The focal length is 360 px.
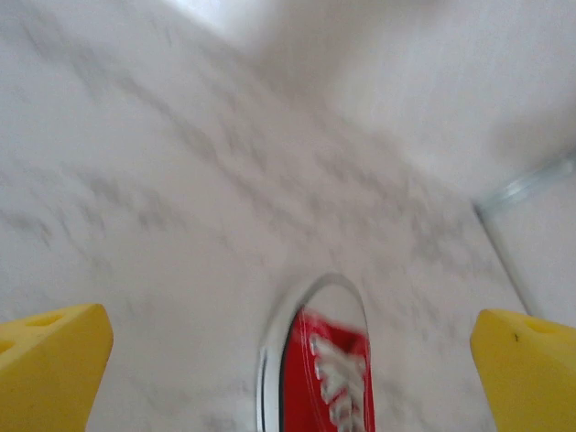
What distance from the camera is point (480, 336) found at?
0.09 metres

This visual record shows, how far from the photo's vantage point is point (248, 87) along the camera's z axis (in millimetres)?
480

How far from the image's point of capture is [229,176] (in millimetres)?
357

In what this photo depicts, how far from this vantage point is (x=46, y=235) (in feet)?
0.71

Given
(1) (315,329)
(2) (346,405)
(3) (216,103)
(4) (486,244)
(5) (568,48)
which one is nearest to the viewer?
(2) (346,405)

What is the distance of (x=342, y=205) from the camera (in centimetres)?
47.1

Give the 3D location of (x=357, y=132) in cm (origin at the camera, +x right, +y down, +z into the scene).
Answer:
(12.6, -15.2, 65.0)

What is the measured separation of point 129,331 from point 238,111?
0.29m

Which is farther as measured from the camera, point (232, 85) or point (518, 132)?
point (518, 132)

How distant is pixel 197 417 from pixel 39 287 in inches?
4.69

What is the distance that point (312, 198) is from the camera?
1.426 ft

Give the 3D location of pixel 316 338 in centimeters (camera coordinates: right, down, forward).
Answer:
(2.1, 9.0, 26.4)

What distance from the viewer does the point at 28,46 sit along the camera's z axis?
0.938 ft

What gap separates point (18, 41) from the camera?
0.924ft

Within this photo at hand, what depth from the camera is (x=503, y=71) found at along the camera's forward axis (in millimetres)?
601

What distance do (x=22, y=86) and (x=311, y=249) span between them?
283 mm

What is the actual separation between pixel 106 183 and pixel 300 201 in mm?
210

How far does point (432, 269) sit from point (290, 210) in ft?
0.90

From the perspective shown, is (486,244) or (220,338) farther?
(486,244)

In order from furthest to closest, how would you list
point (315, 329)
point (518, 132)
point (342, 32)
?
point (518, 132) → point (342, 32) → point (315, 329)

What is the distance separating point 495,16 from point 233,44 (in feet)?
1.28

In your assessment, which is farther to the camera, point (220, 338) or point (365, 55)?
point (365, 55)

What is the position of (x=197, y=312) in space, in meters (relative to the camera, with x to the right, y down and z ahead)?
(-0.064, 0.069, 0.255)
